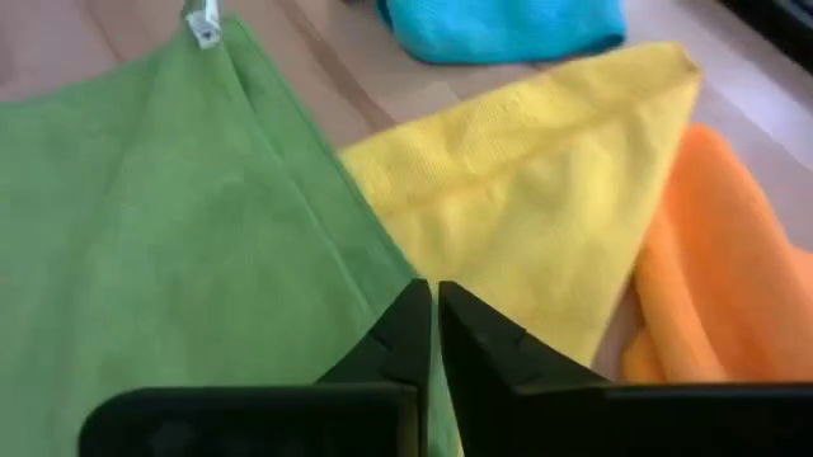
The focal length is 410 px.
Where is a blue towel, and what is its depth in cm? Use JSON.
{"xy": [450, 31], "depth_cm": 24.8}
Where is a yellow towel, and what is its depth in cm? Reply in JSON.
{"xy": [512, 183], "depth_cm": 21.7}
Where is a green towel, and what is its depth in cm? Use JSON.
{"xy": [205, 267], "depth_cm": 21.3}
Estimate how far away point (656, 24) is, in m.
0.26
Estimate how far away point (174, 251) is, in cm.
21.6
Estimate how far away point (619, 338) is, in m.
0.20
